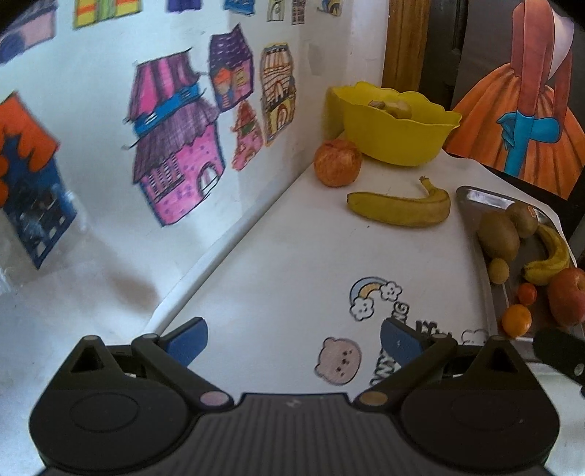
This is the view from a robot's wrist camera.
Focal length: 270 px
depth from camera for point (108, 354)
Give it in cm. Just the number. 7.0
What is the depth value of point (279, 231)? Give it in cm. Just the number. 28.4
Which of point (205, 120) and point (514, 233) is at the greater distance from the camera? point (514, 233)
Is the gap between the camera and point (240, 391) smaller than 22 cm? yes
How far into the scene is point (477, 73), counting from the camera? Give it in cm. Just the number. 47.1
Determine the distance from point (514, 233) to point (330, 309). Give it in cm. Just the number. 23.5
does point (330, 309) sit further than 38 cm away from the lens no
